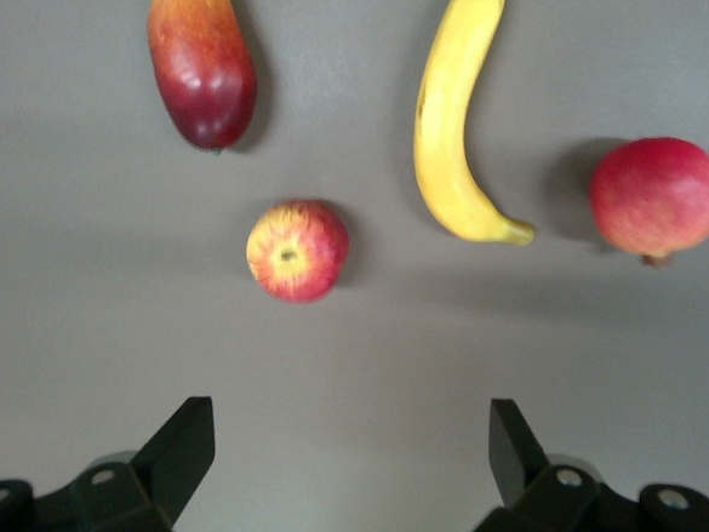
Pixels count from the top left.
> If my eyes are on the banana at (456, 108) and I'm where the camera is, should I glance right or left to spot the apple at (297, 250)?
left
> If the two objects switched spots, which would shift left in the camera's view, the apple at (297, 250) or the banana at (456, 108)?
the banana
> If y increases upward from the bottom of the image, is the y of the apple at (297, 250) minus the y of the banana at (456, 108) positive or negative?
negative
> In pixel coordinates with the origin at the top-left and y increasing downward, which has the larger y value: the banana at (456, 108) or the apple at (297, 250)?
the apple
